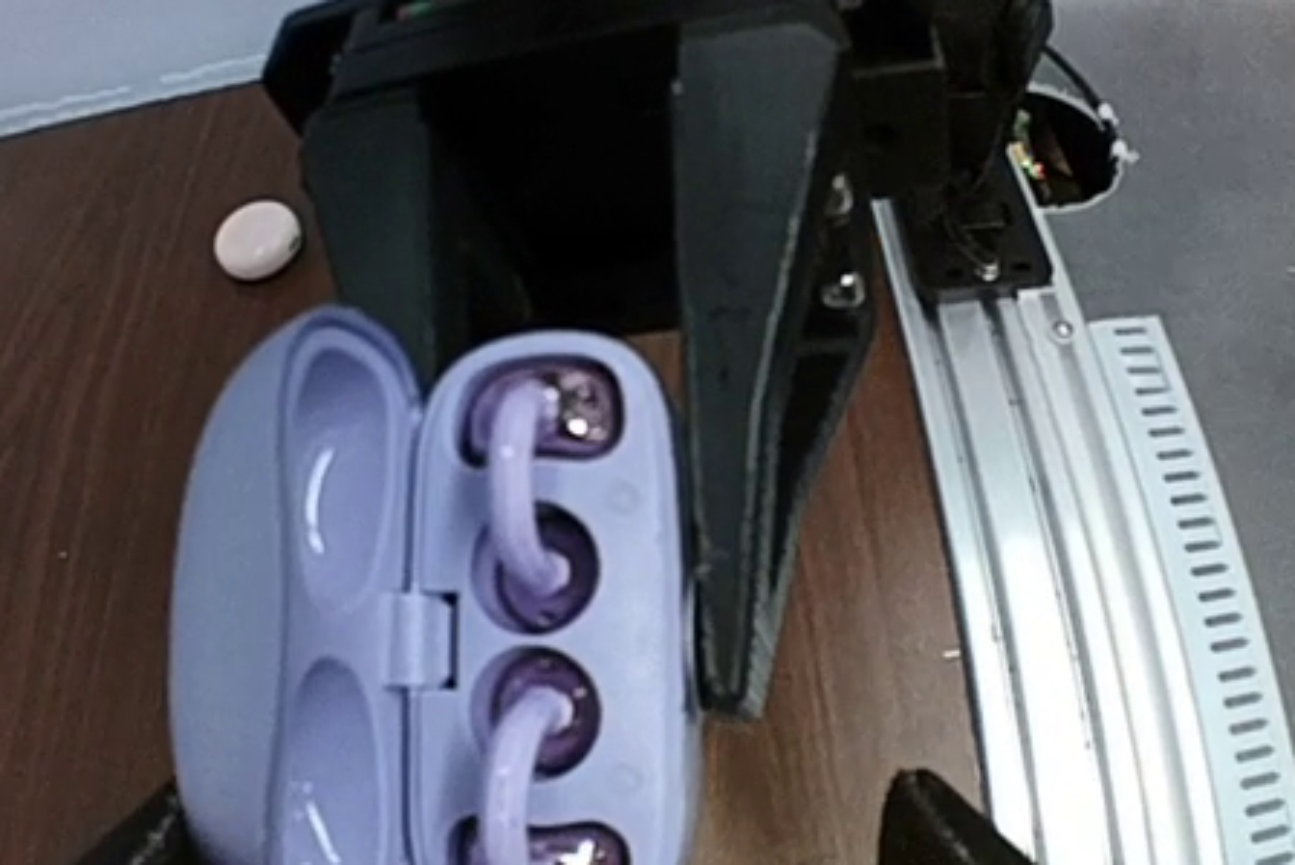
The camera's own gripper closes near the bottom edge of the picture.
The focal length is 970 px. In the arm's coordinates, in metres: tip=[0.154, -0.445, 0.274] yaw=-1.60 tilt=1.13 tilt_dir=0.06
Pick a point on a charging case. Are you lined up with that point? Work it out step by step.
Charging case: at (339, 629)
Where the gripper would land if it went straight down: (558, 828)
Gap right in the picture ≈ -0.016 m
Gap up in the picture ≈ 0.015 m
Picture right, in the arm's axes = (cos(yaw), sin(yaw)) = (cos(-1.60), sin(-1.60)) = (-0.029, -1.000)
Picture up, in the arm's axes = (-sin(yaw), cos(yaw)) = (1.000, -0.029)
Move = gap right * picture right + gap up * picture up = -0.016 * (-0.029, -1.000) + 0.015 * (1.000, -0.029) = (0.015, 0.016) m
New position = tip + move = (0.154, -0.445) + (0.015, 0.016) = (0.169, -0.429) m
Length of the move = sqrt(0.015^2 + 0.016^2) = 0.022 m
Lined up (within 0.02 m)? 0.022 >= 0.02, so no
